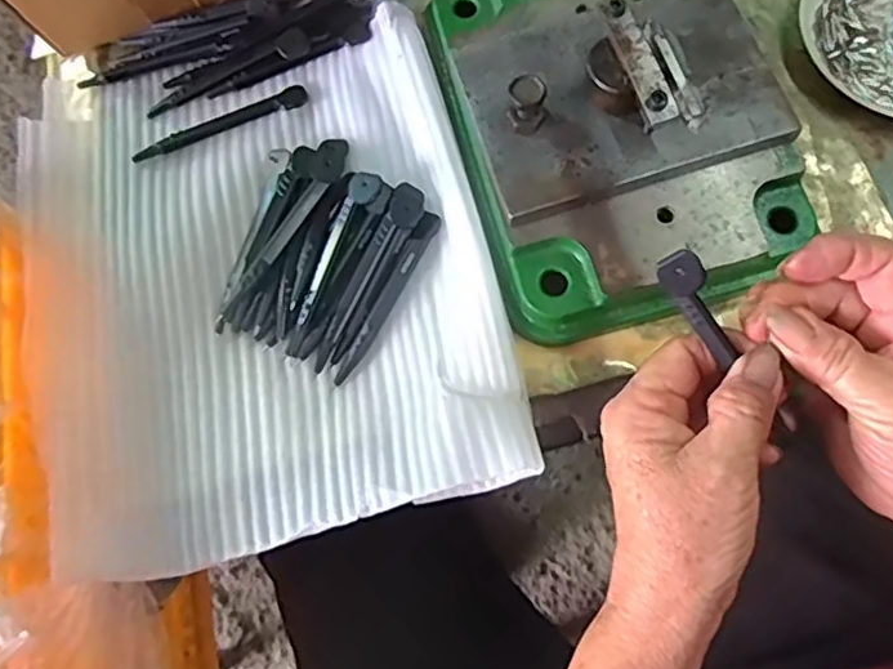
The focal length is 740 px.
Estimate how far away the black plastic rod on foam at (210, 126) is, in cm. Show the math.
Endpoints: (131, 158), (308, 94)
True size ≈ 10.6 cm
Size in the image = √((308 - 131)² + (158 - 94)²) = 188 px
Depth = focal length · true size / size in the image = 740 · 10.6 / 188 = 41.7 cm
